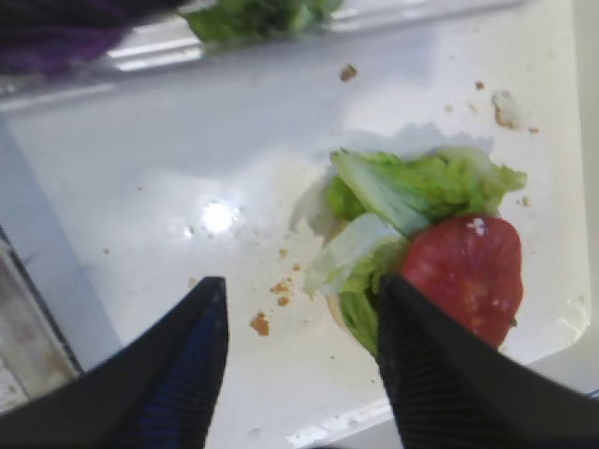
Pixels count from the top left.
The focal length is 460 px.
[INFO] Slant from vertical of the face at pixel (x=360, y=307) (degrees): 27
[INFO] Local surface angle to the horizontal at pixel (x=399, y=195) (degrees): 43
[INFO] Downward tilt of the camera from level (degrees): 66
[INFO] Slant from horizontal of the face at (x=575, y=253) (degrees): 0
